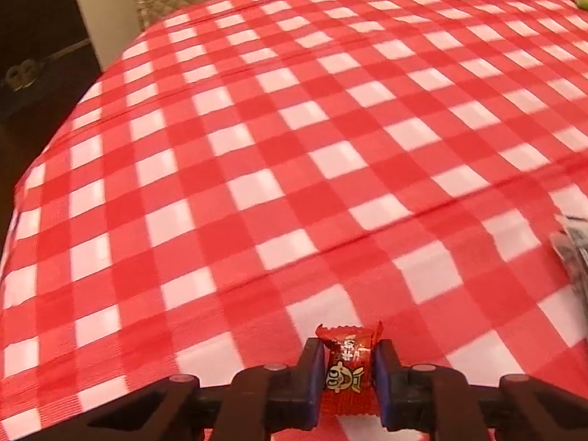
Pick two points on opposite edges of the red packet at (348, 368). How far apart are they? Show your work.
Actual size ≈ 3.1 cm
Opposite edges: (348, 326), (350, 414)
Size in pixels = √((350 - 348)² + (414 - 326)²) = 88 px
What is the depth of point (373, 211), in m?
0.238
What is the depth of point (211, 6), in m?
0.450
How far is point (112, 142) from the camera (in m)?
0.291
